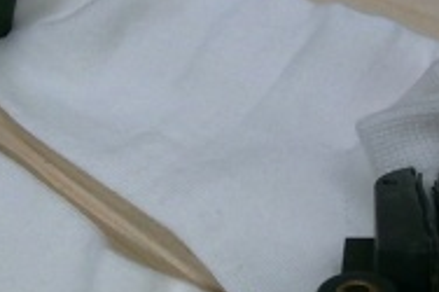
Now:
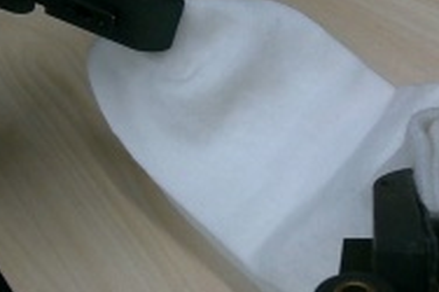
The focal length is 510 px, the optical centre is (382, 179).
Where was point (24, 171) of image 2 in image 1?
out of view
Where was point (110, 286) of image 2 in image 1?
out of view
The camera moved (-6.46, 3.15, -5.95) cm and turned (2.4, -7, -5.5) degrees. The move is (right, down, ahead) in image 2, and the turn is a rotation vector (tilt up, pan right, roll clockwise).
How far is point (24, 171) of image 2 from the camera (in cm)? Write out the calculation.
Same point in image 1: out of view, so can't triangulate
Depth by eye ≈ 23.0 cm
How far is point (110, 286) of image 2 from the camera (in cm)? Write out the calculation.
Same point in image 1: out of view, so can't triangulate
Depth by eye ≈ 19.3 cm
